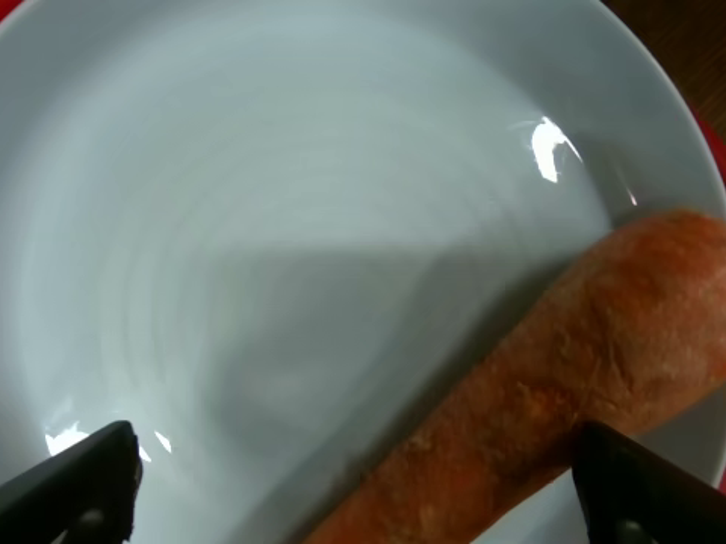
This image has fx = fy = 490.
Query: Please verify whether the lens is less than 230 mm from the spot at pixel (129, 61).
[a] No
[b] Yes
Result: b
Query: What's the distance from my viewpoint to the spot at pixel (159, 284)?
[a] 117 mm
[b] 68 mm
Result: a
Query: Now find how far the spot at pixel (229, 126) is from the spot at pixel (195, 198).
[a] 149 mm
[b] 76 mm
[c] 19 mm
[d] 38 mm
Result: c
Query: Estimate the camera's range to the spot at pixel (496, 53).
[a] 245 mm
[b] 122 mm
[c] 61 mm
Result: b
Query: How far off is the spot at pixel (195, 198) from whoever took this picture?
[a] 36 mm
[b] 118 mm
[c] 213 mm
[d] 66 mm
Result: b
